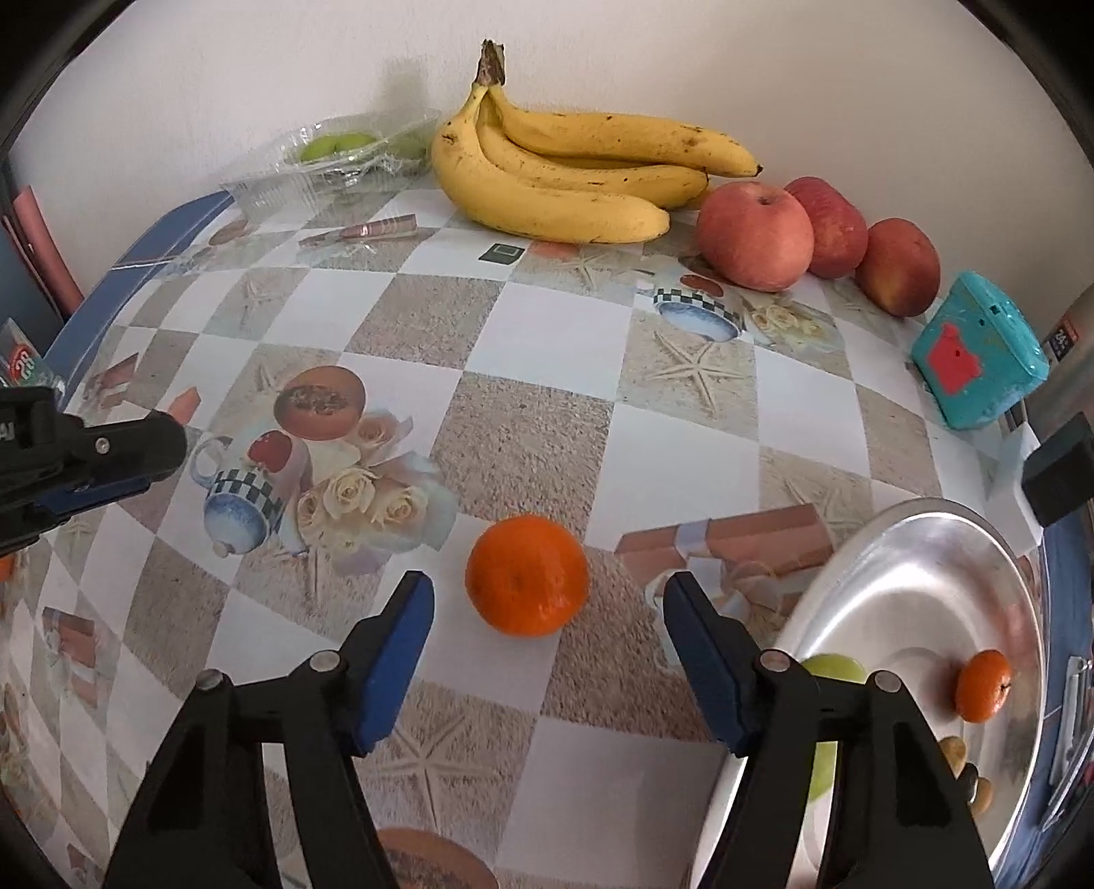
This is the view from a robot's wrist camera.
Question: In the real world, how wide is the orange located at [526, 578]? [metres] Tell me briefly.
Answer: Maybe 0.035 m.

Question: If you stretched a string from the green fruit located at [845, 668] straight to the orange located at [526, 578], how long would it be? [metres] Tell me briefly.
Answer: Best guess: 0.104 m.

